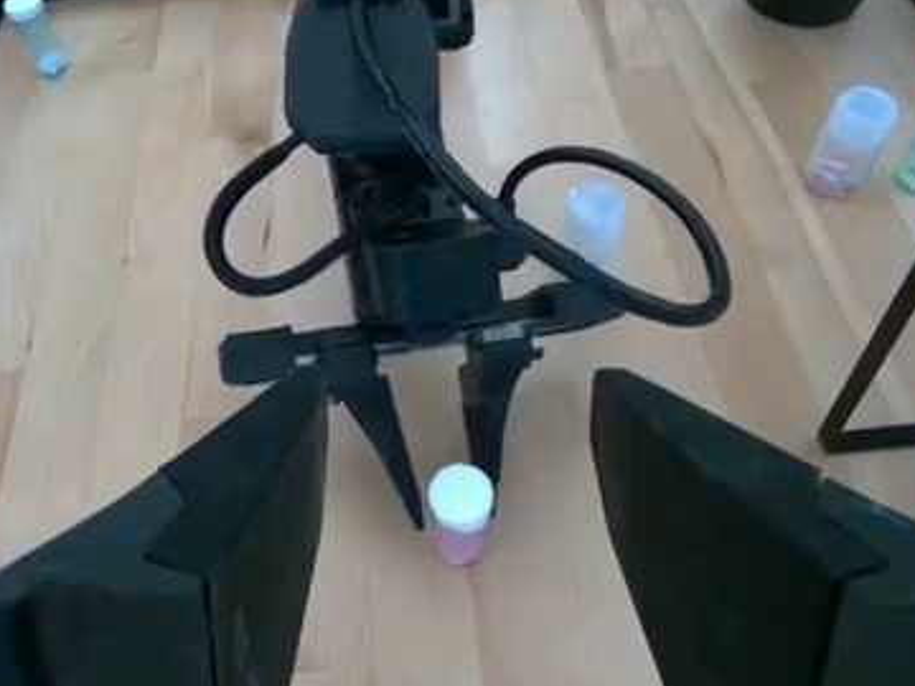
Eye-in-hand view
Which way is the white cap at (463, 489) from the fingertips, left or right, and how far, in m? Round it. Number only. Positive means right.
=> 0.02
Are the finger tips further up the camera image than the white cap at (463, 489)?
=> yes
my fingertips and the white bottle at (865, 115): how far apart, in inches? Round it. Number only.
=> 18
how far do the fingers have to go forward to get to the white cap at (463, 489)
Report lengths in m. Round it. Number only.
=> 0.19
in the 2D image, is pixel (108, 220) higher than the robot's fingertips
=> yes
